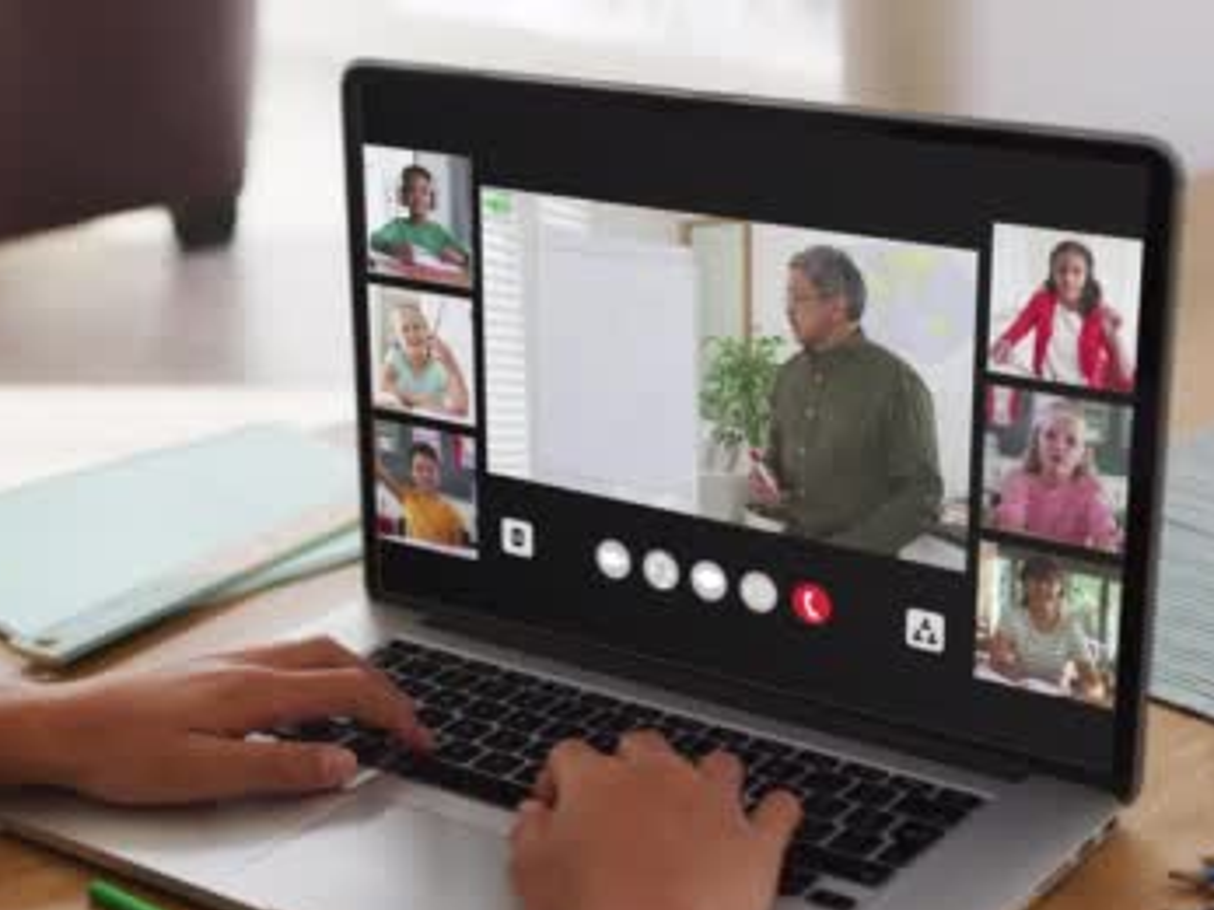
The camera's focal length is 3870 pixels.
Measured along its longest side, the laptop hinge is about 1ft.
